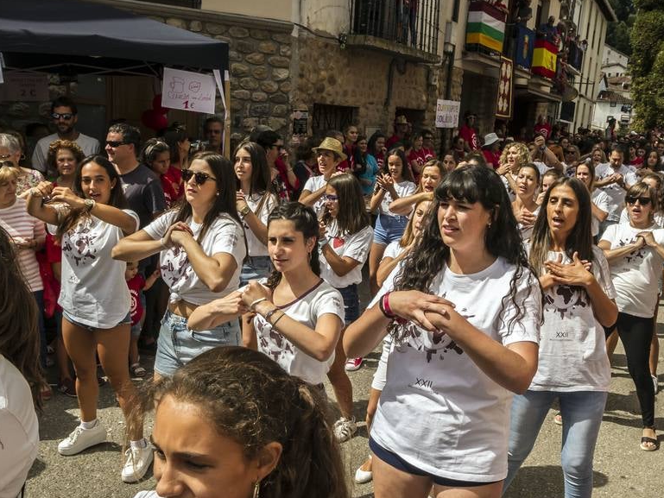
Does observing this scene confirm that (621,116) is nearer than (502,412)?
No

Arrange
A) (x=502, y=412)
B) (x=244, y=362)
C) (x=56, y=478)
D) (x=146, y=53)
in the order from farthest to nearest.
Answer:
1. (x=146, y=53)
2. (x=56, y=478)
3. (x=502, y=412)
4. (x=244, y=362)

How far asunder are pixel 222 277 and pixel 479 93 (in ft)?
53.5

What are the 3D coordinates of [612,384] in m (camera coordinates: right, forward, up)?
(2.50, 5.63, -1.20)

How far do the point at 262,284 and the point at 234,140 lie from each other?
7.34 metres

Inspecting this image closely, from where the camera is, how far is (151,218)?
5835mm

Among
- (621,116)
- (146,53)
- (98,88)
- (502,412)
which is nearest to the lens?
(502,412)

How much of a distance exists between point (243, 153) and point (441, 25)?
10483 millimetres

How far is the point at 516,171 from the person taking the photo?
6.47 meters

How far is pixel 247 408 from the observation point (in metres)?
1.37

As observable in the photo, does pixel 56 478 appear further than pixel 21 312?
Yes

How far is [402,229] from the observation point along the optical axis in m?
6.72

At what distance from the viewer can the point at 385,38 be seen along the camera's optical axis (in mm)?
12238

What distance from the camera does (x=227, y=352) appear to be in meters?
1.53

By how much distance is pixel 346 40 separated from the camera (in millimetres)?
11509

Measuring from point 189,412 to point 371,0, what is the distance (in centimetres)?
1145

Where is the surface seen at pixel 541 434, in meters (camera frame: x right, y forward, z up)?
(1.53, 4.66, -1.36)

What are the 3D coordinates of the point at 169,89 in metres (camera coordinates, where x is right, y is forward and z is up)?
(-1.74, 7.53, 1.72)

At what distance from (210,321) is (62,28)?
5.41 metres

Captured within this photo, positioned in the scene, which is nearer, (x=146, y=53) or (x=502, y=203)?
(x=502, y=203)

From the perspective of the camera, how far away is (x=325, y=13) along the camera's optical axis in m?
11.1

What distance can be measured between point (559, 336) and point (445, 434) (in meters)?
1.23

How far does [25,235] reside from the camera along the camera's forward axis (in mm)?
5074
